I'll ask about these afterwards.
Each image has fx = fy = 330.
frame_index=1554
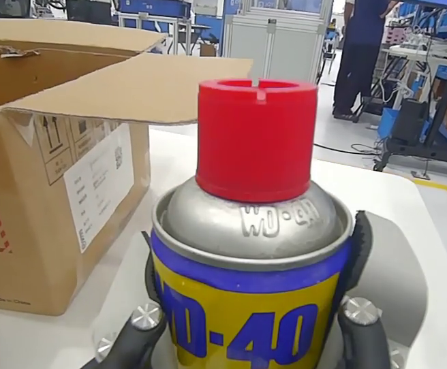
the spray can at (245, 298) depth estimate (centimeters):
8.1
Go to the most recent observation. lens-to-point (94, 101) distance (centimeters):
19.3
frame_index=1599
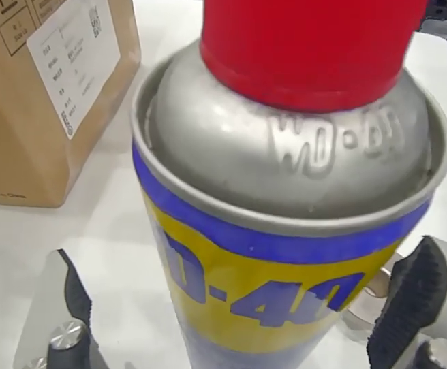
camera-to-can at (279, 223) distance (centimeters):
5.6
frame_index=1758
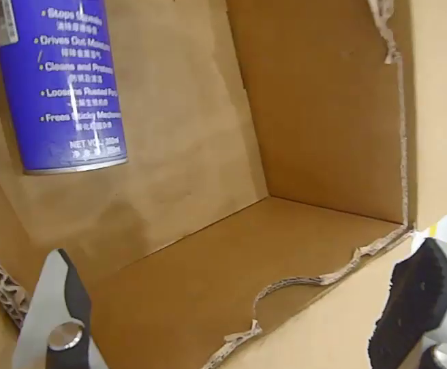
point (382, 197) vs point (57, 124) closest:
point (57, 124)
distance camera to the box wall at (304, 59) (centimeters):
23.9
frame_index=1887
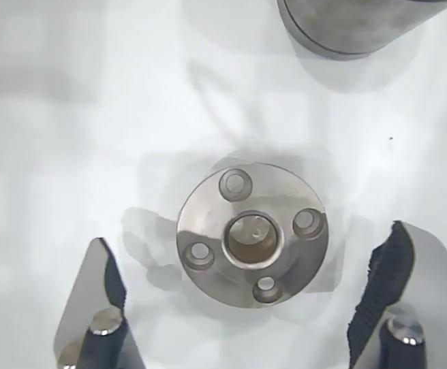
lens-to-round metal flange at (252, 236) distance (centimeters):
10.9
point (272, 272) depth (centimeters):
10.9
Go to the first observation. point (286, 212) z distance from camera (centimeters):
8.8
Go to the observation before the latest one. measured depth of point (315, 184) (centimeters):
27.8
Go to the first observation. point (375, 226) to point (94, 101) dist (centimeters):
16.4
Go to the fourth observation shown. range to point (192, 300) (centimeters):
14.5
